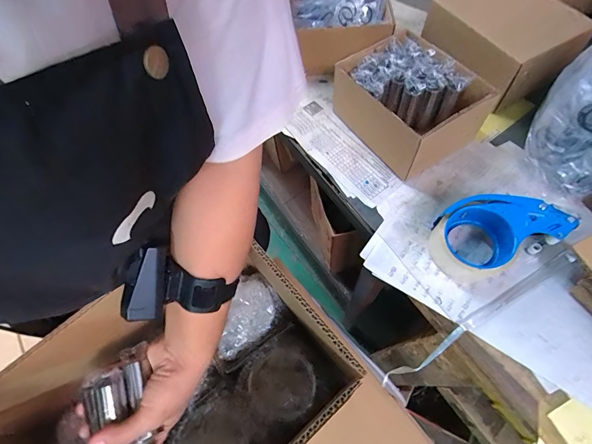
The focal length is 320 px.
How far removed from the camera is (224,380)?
1.327 feet

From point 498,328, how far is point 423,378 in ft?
0.945

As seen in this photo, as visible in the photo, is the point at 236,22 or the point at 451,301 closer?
the point at 236,22

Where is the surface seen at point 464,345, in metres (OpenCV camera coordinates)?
(0.204, 0.150, 0.394)

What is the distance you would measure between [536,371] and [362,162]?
34.3cm

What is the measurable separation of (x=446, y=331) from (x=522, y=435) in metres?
0.282

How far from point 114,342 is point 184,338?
0.408ft

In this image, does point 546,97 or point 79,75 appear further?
point 546,97

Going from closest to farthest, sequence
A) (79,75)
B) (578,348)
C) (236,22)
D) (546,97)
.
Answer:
1. (79,75)
2. (236,22)
3. (578,348)
4. (546,97)

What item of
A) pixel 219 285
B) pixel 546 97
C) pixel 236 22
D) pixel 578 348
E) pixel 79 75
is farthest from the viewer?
pixel 546 97

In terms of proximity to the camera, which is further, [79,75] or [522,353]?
[522,353]

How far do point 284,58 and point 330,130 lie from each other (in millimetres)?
296

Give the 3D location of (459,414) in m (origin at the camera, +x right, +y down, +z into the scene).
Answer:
(0.288, 0.339, 0.572)

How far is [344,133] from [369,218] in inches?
6.39

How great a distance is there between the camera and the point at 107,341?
1.221ft

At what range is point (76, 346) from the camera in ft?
1.127

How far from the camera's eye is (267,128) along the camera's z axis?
26.8cm

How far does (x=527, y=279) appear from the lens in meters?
0.418

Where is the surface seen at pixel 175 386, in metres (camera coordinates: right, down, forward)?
(-0.118, 0.160, 0.315)

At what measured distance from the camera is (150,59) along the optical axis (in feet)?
0.518

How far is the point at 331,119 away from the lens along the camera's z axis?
0.550m

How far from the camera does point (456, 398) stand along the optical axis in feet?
1.801

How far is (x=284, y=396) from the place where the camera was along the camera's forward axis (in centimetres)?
39.6
